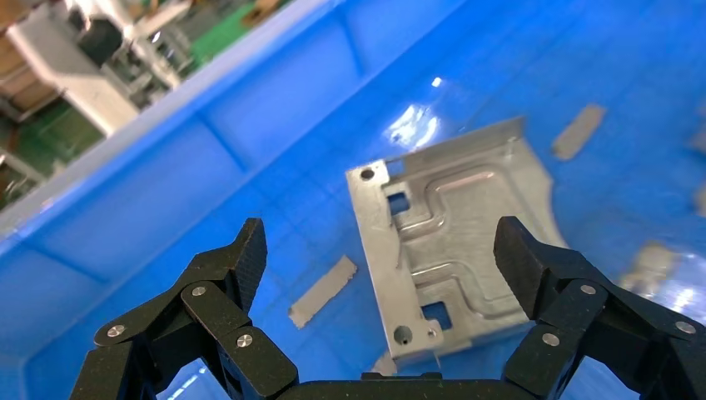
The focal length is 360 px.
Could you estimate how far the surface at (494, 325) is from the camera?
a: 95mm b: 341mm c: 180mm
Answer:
c: 180mm
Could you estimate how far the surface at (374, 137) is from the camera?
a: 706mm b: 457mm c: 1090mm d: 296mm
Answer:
d: 296mm
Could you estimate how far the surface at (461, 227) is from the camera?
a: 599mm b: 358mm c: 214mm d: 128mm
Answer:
c: 214mm
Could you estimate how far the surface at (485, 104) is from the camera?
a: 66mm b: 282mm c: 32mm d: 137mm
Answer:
b: 282mm
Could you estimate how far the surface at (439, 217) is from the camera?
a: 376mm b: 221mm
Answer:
b: 221mm
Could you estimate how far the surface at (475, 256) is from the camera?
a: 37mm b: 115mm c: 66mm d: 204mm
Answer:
d: 204mm
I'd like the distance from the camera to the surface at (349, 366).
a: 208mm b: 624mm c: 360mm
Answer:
a: 208mm
